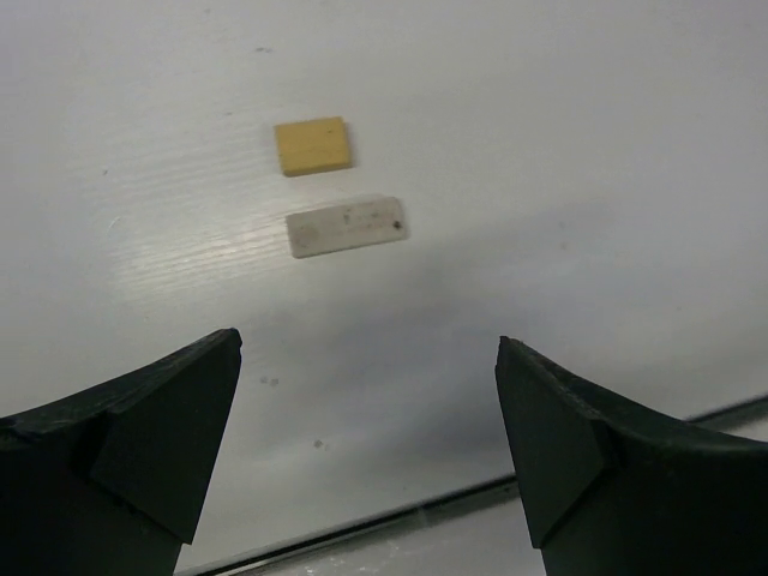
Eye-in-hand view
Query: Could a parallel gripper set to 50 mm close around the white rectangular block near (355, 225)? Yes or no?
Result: yes
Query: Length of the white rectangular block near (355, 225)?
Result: approximately 54 mm
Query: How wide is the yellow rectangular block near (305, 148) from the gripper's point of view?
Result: approximately 32 mm
